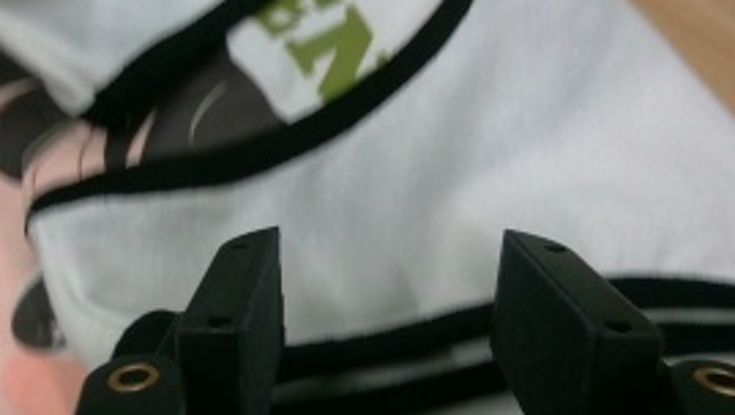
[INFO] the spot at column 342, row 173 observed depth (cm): 13
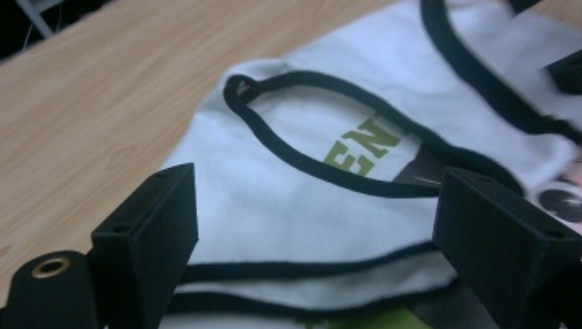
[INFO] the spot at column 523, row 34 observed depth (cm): 22
